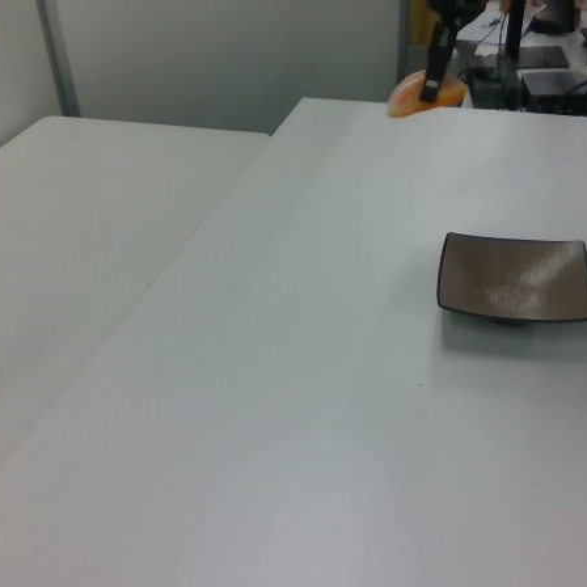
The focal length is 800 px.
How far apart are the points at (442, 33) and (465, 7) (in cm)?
4.5
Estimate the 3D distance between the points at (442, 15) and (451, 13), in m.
0.013
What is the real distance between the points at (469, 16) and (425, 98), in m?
0.133
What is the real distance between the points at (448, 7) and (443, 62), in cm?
7.2
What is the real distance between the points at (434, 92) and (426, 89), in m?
0.012
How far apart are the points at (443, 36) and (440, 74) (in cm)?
5.4
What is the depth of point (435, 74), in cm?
114.5
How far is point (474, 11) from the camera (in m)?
1.106
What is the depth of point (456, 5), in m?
1.094
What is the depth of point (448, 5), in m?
1.097
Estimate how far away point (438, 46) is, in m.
1.104
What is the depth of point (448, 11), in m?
1.100
